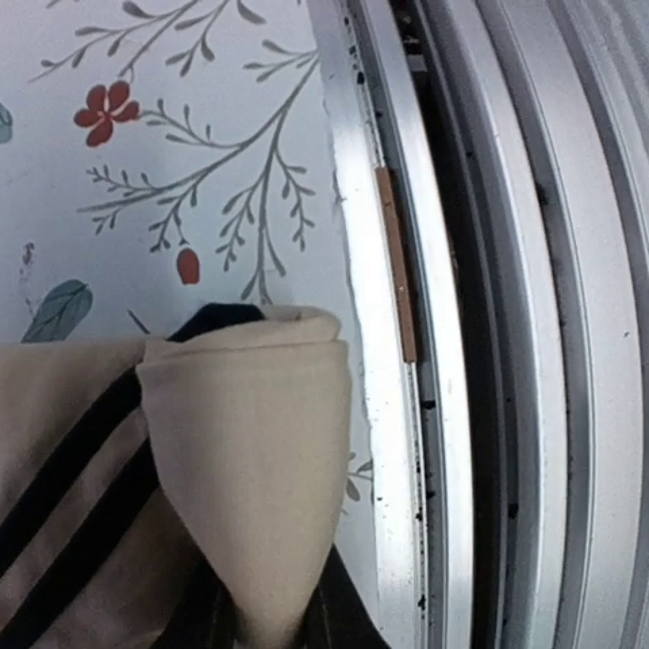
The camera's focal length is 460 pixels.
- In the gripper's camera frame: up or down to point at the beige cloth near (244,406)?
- up
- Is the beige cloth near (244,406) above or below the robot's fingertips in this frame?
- above
